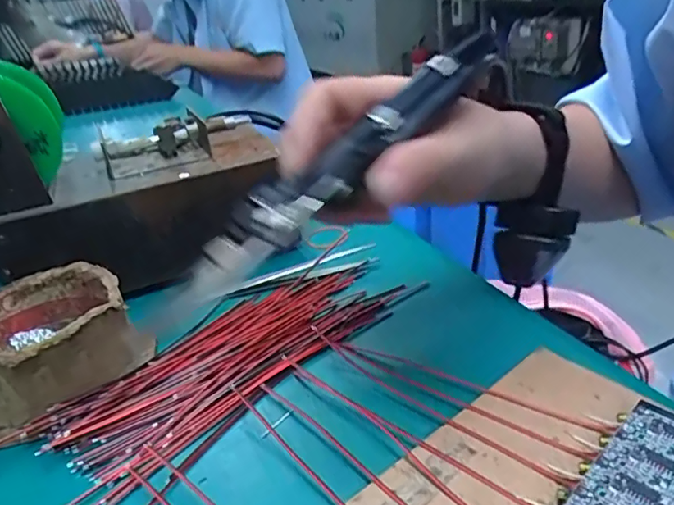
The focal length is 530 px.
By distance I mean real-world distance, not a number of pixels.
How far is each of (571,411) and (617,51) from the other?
21.9cm

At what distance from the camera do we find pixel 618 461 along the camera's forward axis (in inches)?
7.20

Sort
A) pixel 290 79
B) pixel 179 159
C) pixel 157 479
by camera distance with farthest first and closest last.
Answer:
1. pixel 290 79
2. pixel 179 159
3. pixel 157 479

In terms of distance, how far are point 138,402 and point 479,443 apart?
148 mm

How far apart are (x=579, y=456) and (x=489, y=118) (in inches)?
5.60

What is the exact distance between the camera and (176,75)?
128.2cm

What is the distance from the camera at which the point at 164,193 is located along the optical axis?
1.044ft

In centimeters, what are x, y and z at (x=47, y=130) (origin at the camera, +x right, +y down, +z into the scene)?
(-15.6, -6.6, 28.9)

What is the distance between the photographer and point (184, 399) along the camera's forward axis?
0.789ft

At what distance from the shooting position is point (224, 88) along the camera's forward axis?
50.68 inches

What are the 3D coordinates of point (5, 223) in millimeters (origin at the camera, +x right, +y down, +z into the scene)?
(-181, -16, 291)

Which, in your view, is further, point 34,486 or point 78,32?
point 78,32

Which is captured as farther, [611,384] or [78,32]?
[78,32]

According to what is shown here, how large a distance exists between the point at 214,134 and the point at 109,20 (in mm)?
1945

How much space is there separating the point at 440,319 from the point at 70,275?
0.664 ft

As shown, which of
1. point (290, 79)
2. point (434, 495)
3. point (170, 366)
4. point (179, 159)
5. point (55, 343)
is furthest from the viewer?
point (290, 79)

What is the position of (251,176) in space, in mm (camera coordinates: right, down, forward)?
(-54, -48, 335)

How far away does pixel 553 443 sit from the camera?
0.199 metres

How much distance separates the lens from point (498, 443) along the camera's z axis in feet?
0.667

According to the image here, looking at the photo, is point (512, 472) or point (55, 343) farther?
point (55, 343)

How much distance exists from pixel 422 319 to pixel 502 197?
81 millimetres

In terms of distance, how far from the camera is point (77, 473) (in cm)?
21.6

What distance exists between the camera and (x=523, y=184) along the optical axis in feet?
0.964
